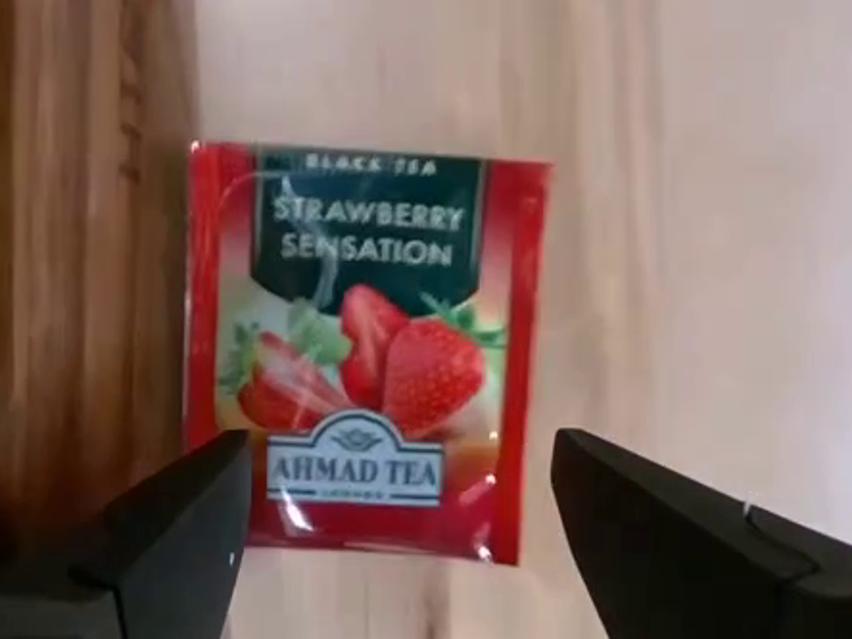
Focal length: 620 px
What's the image-vertical offset of the single strawberry tea sachet @ (x=363, y=350) from the gripper's line in the wrist camera, in centimetres? Tell me briefly.
Roughly 1.7 cm up.
Find the left/right offset of the single strawberry tea sachet @ (x=363, y=350) relative to the tips of the gripper. Answer in centimetres. Tell me briefly.
Best guess: 0.9 cm to the left.
What's the camera depth reading for the single strawberry tea sachet @ (x=363, y=350), in centimetres? Tell me briefly.
10.8 cm.
